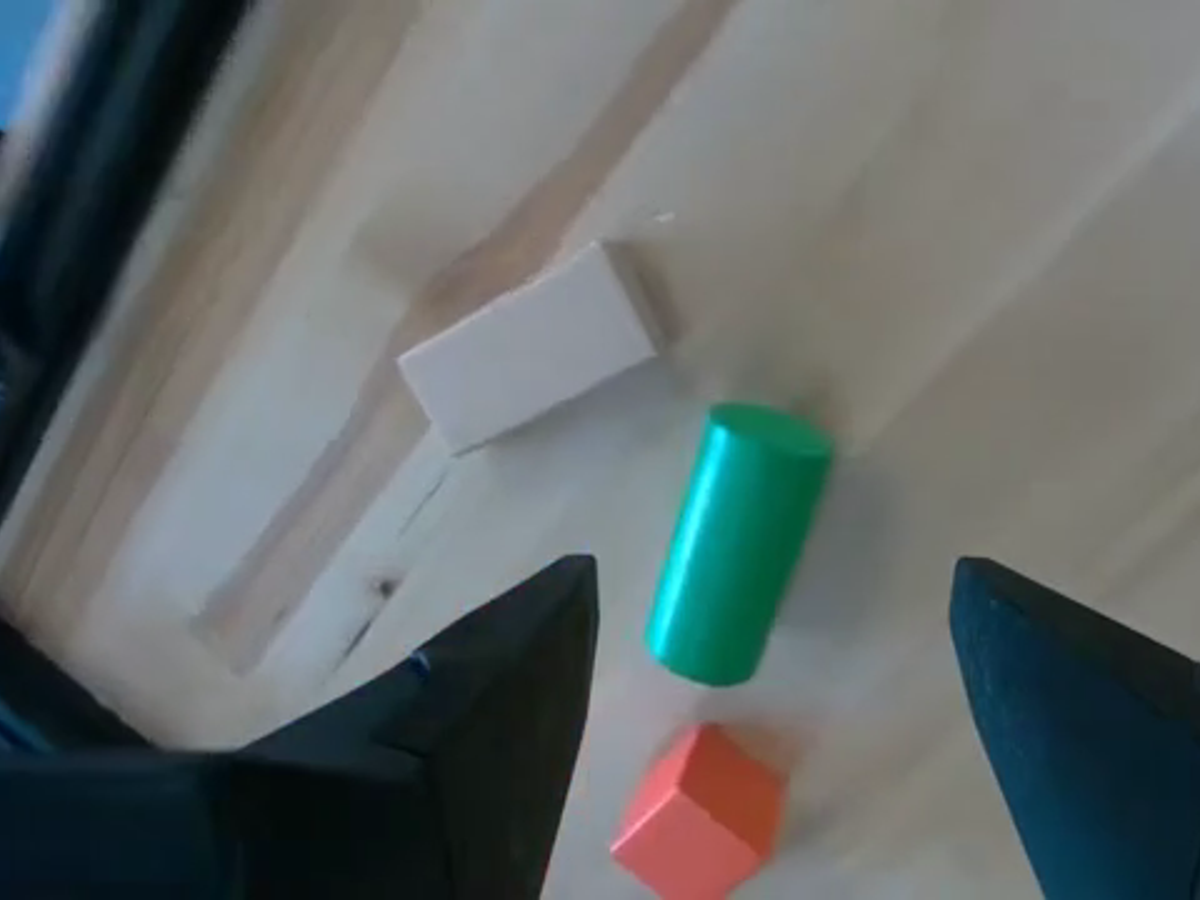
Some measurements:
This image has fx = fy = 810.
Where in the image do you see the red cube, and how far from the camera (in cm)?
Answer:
(698, 813), 21 centimeters
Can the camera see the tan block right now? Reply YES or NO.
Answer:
YES.
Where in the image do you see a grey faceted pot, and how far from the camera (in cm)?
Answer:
Not found.
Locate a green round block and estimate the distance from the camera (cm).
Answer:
(741, 548), 18 centimeters
